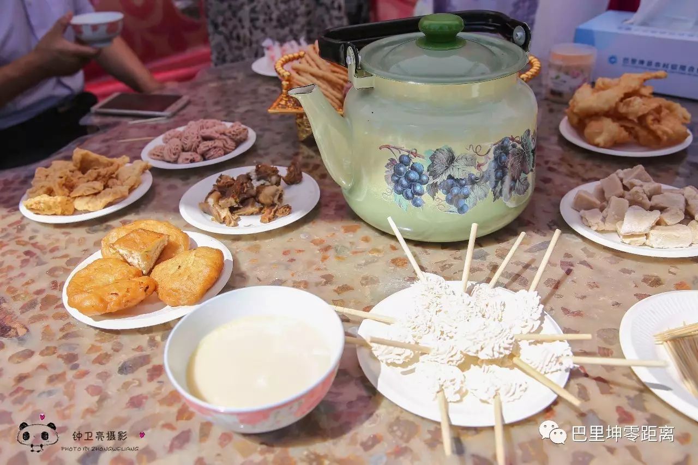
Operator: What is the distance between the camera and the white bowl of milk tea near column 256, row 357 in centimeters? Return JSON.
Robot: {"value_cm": 51.9}
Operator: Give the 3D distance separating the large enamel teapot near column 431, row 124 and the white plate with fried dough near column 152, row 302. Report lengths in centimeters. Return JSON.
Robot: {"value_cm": 31.5}
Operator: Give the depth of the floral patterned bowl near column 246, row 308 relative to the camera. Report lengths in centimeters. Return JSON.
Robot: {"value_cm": 56.0}
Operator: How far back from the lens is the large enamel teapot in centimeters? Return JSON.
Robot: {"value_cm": 62.5}
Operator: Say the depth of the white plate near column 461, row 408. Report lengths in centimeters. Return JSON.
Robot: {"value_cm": 50.6}
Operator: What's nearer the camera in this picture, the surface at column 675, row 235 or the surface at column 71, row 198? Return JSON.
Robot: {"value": "surface at column 675, row 235"}
